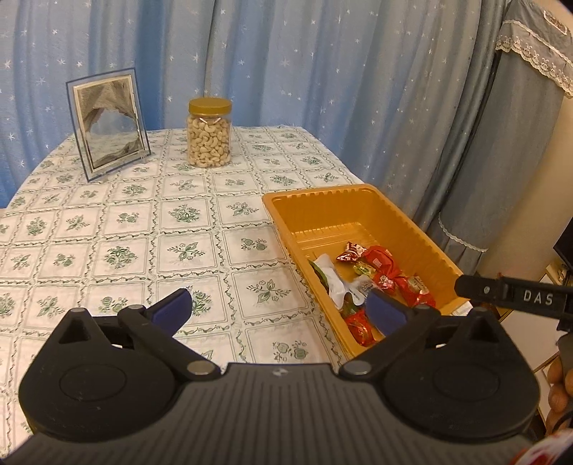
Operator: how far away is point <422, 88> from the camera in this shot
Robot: approximately 96.6 centimetres
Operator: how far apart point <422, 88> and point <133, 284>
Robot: approximately 127.4 centimetres
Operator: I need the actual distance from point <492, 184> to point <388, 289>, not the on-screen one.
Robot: approximately 104.1 centimetres
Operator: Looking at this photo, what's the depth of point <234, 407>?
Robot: approximately 4.6 centimetres
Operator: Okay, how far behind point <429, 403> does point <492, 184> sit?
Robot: approximately 87.3 centimetres
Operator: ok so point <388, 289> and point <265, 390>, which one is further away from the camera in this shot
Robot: point <388, 289>
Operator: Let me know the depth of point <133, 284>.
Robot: approximately 30.0 centimetres
